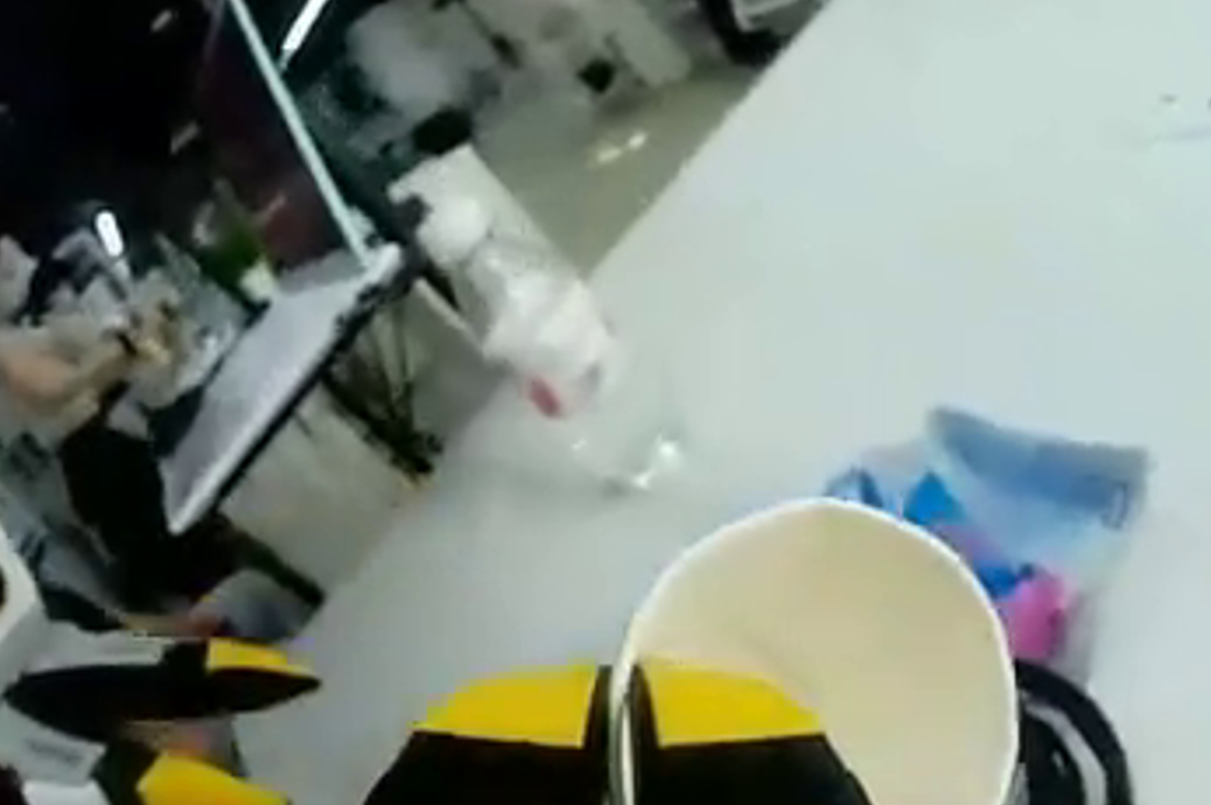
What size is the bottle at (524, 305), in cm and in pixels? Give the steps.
True size ≈ 18.2 cm
Edge pixels: (435, 201), (665, 469)
Apparent size = sqrt((665 - 435)^2 + (469 - 201)^2) = 353 px
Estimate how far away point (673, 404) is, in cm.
43.5
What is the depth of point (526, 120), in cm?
467.4
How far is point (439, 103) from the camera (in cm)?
471.2
